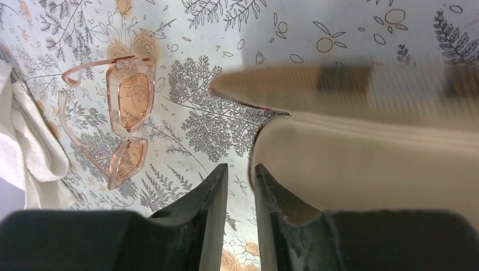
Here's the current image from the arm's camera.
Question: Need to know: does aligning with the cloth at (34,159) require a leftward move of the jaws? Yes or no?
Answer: Yes.

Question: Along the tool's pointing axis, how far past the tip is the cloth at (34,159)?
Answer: 14.1 centimetres along the approach axis.

